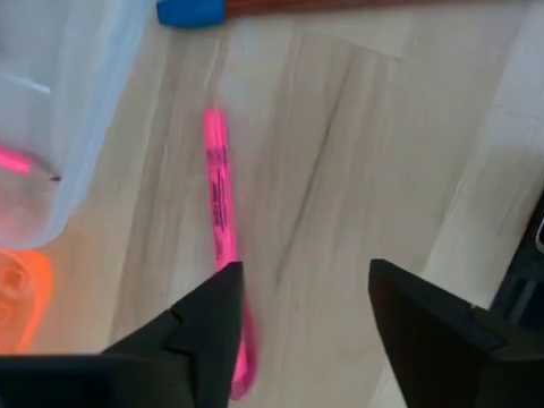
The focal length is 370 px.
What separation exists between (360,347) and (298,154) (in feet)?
0.36

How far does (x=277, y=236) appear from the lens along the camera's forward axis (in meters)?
0.17

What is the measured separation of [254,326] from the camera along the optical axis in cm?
18.6

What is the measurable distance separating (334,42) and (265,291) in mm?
118

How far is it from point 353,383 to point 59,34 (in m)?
0.22

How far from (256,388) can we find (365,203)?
0.12 metres

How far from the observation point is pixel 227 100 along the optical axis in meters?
0.16

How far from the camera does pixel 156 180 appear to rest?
16.2 cm

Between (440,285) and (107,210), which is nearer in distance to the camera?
(107,210)

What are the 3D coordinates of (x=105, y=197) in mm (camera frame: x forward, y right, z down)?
(162, -74, -3)

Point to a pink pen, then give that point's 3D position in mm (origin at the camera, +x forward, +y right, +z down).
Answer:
(219, 204), at (161, -23, 0)

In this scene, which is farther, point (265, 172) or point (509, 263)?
point (509, 263)

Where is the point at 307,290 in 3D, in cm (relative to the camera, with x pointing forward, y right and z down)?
(18.3, 1.8, 4.3)

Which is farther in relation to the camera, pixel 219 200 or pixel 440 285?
pixel 440 285

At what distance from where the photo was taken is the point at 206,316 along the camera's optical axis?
71mm

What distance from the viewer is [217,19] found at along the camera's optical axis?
0.14 meters

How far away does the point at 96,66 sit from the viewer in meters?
0.15

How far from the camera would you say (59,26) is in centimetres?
14.0
